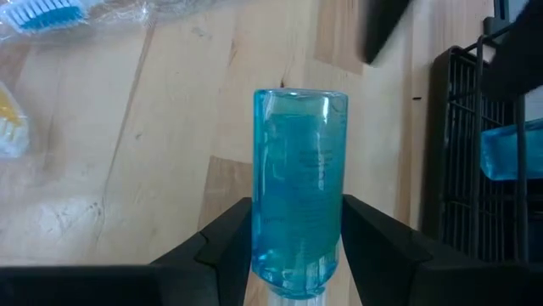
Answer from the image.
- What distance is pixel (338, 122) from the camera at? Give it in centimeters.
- 9.1 centimeters
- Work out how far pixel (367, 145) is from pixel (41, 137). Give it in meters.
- 0.171 meters
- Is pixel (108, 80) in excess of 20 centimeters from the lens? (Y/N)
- N
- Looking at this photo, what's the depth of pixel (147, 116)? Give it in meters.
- 0.133 meters
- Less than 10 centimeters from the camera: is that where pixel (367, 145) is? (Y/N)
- N
